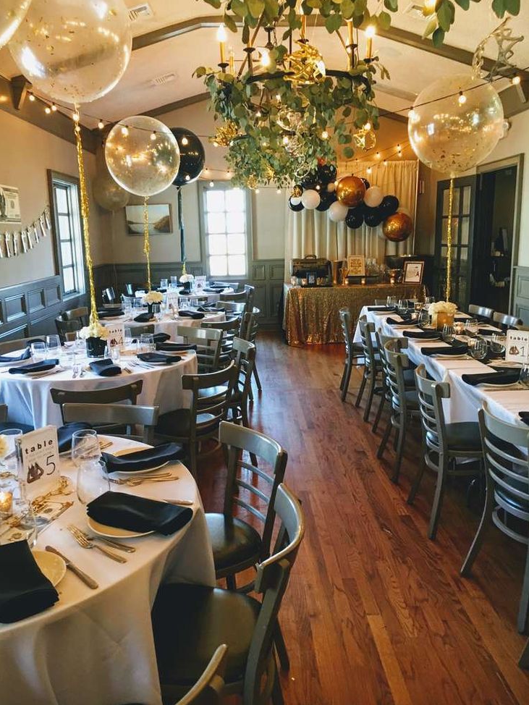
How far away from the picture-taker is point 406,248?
10107mm

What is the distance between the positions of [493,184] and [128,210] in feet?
19.4

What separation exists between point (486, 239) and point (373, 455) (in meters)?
5.24

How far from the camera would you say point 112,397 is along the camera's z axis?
3089 mm

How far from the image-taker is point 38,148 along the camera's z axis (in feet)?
22.3

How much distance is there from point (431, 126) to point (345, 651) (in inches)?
122

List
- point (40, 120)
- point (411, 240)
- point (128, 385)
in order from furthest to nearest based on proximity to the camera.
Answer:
point (411, 240)
point (40, 120)
point (128, 385)

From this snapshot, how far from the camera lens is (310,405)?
229 inches

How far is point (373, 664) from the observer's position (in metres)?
2.34

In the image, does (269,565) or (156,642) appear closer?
(269,565)

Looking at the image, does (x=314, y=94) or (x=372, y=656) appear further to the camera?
(x=314, y=94)

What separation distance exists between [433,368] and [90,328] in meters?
2.44

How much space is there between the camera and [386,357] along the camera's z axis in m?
4.31

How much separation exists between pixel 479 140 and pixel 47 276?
5.27 m

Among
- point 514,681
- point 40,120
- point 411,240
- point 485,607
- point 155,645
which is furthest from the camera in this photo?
point 411,240

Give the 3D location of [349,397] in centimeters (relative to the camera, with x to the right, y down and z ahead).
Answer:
(90, 47, 611)

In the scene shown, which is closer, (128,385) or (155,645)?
(155,645)

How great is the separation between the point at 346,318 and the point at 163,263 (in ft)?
17.4

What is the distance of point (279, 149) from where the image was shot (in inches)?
133

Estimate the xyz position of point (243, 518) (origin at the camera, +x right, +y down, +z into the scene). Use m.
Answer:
(-0.13, 1.02, 3.54)

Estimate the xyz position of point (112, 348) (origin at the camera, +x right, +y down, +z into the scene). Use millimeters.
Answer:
(-1094, -28, 4128)

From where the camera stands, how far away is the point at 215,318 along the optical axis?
6079mm

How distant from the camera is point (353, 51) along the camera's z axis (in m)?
3.21
